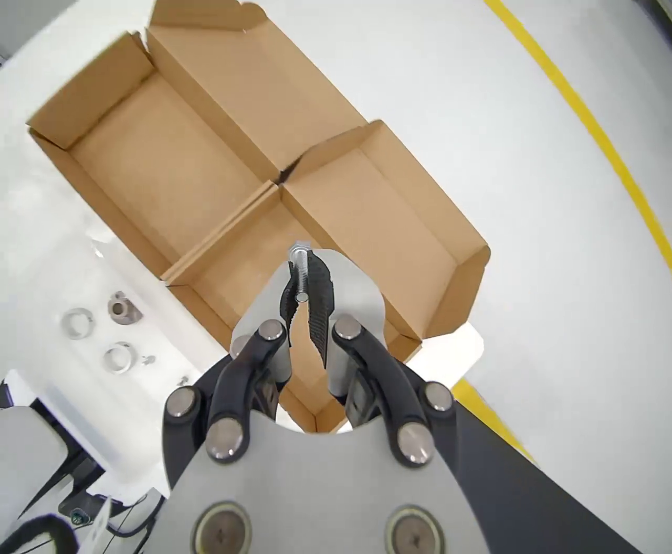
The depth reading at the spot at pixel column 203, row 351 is 41 cm.
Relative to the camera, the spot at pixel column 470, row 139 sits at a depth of 117 cm.
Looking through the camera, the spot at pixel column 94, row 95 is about 37 cm away.
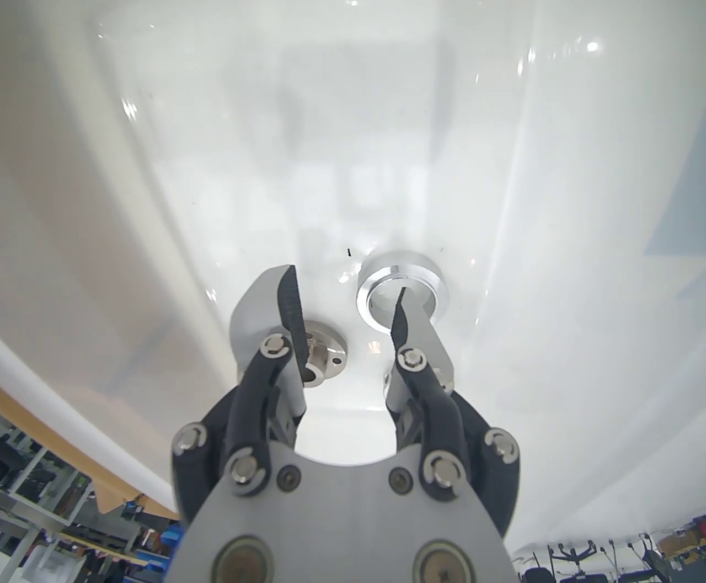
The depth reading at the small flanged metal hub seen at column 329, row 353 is 18 cm.
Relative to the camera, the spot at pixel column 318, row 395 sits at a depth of 23 cm.
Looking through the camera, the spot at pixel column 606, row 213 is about 12 cm away.
